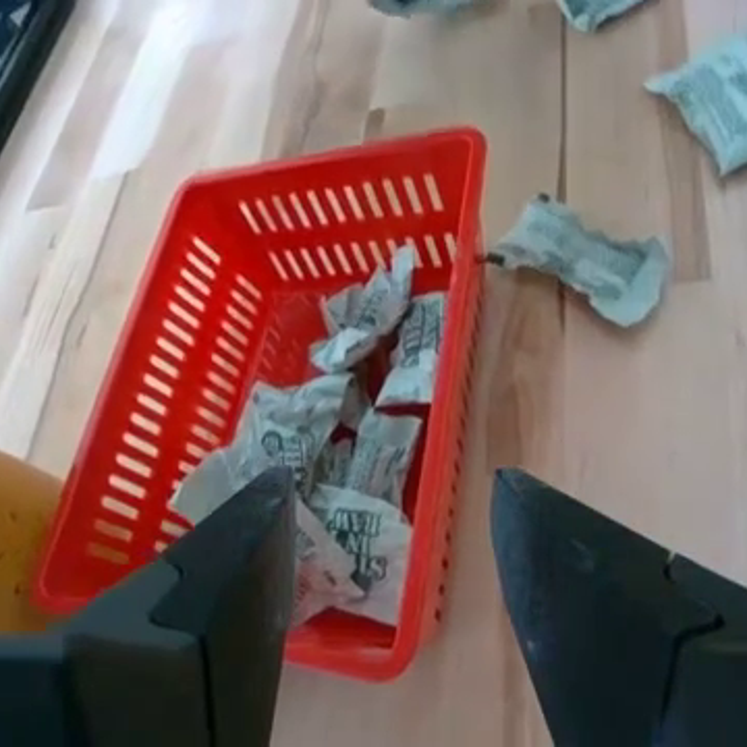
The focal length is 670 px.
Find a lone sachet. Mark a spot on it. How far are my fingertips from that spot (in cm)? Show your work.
Where the fingertips would meet: pixel (396, 497), depth ≈ 11.0 cm
Lone sachet: pixel (588, 260), depth ≈ 21.6 cm
Ahead = object depth − fingertip depth = 21.6 − 11.0 = 10.6 cm
Right of the fingertips ≈ 7.2 cm
Down from the fingertips ≈ -5.7 cm
Straight-line distance = √(ahead² + right² + down²) = √(10.6² + 7.2² + (-5.7)²) = 14.0 cm
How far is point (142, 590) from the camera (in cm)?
6.6
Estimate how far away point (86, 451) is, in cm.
20.0
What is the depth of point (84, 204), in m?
0.369
